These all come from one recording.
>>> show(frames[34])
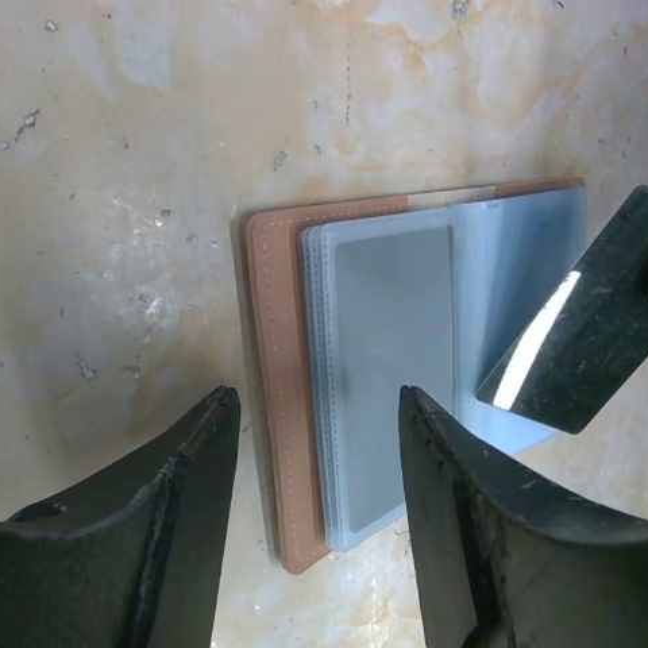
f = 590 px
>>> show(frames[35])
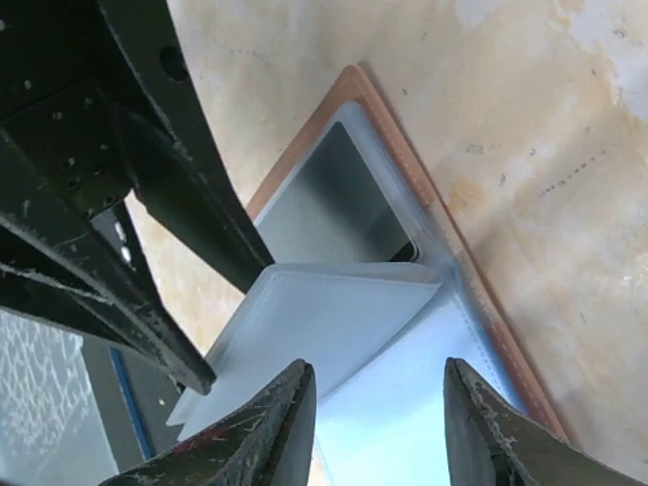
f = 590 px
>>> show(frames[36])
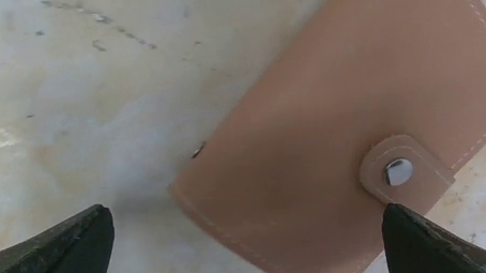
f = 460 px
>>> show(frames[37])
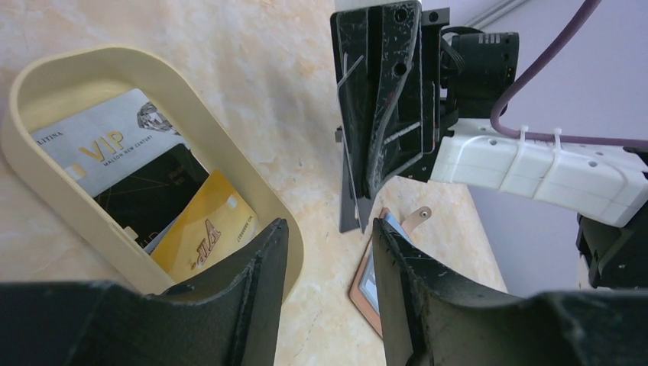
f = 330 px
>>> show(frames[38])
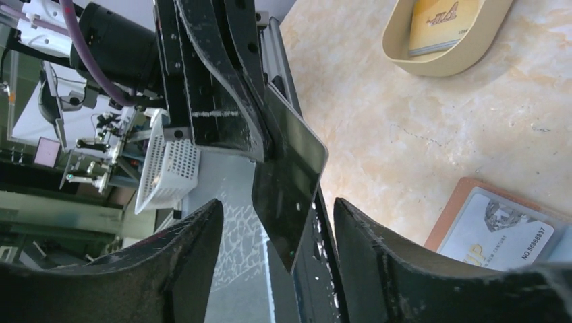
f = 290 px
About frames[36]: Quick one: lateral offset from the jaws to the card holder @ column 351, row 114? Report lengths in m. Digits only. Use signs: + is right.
0.031
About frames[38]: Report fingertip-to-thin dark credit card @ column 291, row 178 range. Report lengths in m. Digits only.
0.019
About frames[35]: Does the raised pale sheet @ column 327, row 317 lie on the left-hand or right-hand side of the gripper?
left
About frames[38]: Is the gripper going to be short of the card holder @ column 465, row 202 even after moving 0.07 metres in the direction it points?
no
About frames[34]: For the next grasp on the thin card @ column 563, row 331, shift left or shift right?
right
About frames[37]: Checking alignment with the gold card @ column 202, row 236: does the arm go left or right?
left
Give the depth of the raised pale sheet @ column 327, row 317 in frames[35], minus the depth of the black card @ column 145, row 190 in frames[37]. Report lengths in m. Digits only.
-0.033
